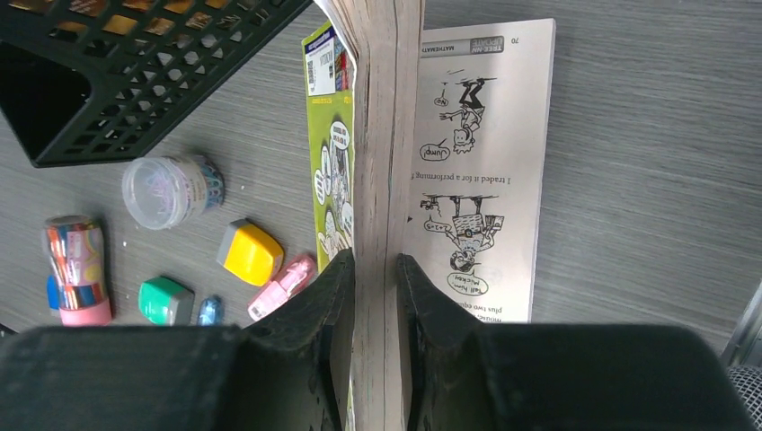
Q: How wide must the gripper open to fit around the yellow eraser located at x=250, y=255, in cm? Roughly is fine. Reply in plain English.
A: The real width of the yellow eraser located at x=250, y=255 is roughly 6 cm.
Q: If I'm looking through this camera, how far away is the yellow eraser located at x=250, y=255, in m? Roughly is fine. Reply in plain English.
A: The z-distance from the camera to the yellow eraser located at x=250, y=255 is 0.33 m.
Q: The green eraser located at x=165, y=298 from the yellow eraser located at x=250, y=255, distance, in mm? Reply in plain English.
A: The distance separating the green eraser located at x=165, y=298 and the yellow eraser located at x=250, y=255 is roughly 119 mm.
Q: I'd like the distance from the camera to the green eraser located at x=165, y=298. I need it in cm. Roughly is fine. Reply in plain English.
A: The camera sees the green eraser located at x=165, y=298 at a depth of 38 cm.
